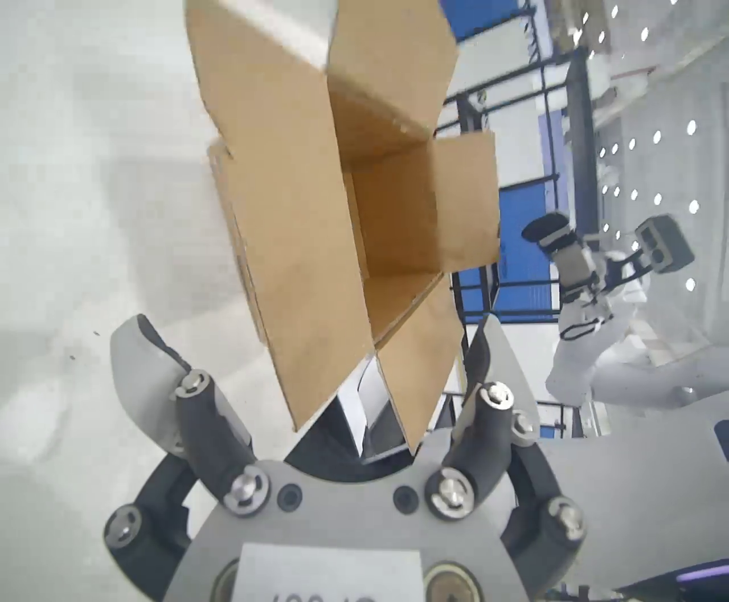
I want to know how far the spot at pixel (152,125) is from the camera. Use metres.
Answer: 0.242 metres
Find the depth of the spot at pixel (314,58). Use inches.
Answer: 7.0 inches
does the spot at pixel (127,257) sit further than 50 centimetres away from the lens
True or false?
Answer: false
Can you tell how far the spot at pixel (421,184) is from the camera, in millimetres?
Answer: 459 millimetres
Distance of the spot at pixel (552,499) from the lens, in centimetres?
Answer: 6.1 centimetres
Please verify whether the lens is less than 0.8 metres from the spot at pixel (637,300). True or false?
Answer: true
